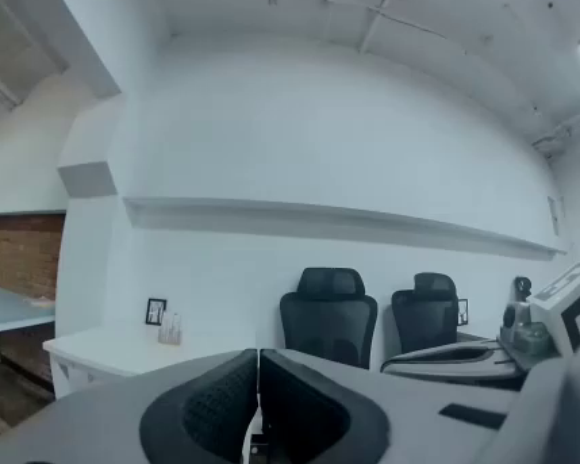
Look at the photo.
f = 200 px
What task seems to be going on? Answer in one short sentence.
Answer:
No clear task is visible, as the gripper is not holding anything and just faces an office area.
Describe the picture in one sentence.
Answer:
A wide-angle view past dark gripper fingers shows a white-walled room with two black mesh office chairs, a white surface with a small frame on it, and some equipment on the right.
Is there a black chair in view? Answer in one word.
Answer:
Yes
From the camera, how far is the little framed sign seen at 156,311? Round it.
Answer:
93 cm
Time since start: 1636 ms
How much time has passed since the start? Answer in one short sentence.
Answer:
1636 ms have passed since the start.
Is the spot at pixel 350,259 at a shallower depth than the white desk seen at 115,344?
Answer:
no
